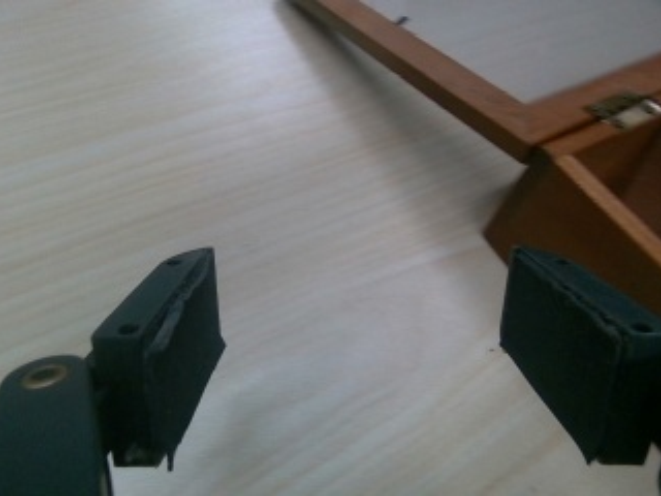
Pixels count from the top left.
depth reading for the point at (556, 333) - 0.082m
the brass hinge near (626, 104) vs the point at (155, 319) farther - The brass hinge near (626, 104)
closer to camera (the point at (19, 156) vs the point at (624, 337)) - The point at (624, 337)
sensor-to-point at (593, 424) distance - 0.073m
